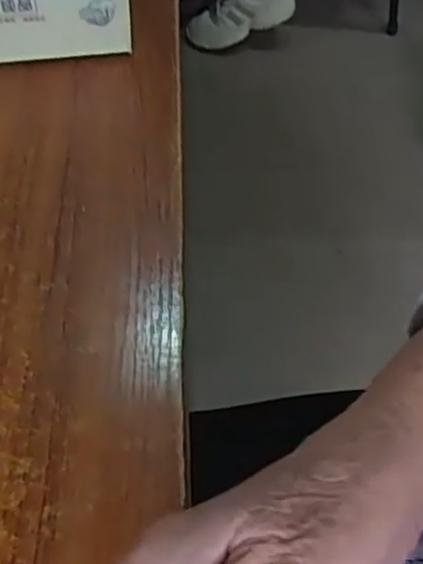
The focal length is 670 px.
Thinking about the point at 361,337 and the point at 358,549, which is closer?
the point at 358,549

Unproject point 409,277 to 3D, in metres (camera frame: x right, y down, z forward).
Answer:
(0.362, -0.007, 1.230)

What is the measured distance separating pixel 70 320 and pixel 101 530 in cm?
10.5

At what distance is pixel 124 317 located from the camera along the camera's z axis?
327mm

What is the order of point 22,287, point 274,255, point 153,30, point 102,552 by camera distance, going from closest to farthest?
point 102,552 → point 22,287 → point 153,30 → point 274,255

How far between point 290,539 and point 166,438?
0.391 ft

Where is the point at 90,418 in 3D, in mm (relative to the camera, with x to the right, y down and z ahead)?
(-52, 59, 289)

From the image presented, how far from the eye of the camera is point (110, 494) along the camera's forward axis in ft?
0.876

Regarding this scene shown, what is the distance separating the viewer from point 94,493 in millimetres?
267

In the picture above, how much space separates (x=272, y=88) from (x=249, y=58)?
3.45 inches

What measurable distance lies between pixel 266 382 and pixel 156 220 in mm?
963

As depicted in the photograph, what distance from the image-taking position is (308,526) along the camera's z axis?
0.575 ft

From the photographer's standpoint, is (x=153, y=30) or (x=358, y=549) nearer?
(x=358, y=549)

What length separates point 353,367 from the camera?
1312 millimetres

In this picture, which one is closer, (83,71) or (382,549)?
(382,549)

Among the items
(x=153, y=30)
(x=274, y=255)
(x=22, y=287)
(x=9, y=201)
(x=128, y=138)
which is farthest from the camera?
(x=274, y=255)

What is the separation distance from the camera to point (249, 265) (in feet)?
3.886

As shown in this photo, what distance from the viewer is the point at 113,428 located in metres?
0.287

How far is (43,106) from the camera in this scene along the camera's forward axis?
1.366ft

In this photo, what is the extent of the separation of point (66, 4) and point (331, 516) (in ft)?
1.149

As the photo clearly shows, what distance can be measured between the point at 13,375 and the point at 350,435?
0.541 ft

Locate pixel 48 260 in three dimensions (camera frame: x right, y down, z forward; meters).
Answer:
(-0.081, -0.010, 0.343)

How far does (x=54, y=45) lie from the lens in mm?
435
